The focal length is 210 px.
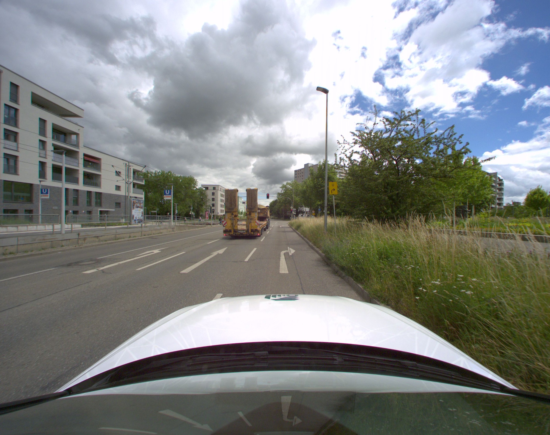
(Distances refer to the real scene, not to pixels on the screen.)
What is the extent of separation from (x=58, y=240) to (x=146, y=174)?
75.2 m

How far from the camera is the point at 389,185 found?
10143 millimetres

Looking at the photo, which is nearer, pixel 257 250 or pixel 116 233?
pixel 257 250

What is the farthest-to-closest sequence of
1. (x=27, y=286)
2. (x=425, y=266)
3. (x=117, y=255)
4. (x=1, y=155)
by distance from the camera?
(x=1, y=155), (x=117, y=255), (x=27, y=286), (x=425, y=266)

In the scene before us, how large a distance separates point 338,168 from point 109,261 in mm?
11497

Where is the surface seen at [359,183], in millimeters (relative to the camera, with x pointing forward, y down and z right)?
(10562, -1674, 4139)

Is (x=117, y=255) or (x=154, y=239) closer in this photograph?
(x=117, y=255)

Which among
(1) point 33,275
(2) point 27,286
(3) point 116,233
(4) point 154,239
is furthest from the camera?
(4) point 154,239

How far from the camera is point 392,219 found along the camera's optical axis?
32.6 feet

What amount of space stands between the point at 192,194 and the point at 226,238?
65.9 meters

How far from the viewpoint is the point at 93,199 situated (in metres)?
35.7

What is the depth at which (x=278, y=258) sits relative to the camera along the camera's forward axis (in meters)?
7.66

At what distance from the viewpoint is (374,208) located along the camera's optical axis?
10736 mm

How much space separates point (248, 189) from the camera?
13994mm

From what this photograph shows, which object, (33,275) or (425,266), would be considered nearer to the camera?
(425,266)

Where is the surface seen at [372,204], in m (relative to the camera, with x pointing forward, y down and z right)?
(11.76, -0.67, 5.35)

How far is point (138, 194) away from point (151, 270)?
50.2 m

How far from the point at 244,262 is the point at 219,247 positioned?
3.95 m

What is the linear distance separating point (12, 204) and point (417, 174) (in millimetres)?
41710

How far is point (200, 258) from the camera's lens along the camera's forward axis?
7.69 meters

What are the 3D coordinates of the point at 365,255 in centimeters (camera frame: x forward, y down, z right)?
(452, 86, 190)

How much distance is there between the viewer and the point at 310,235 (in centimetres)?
1176

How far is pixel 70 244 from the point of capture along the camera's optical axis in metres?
10.3
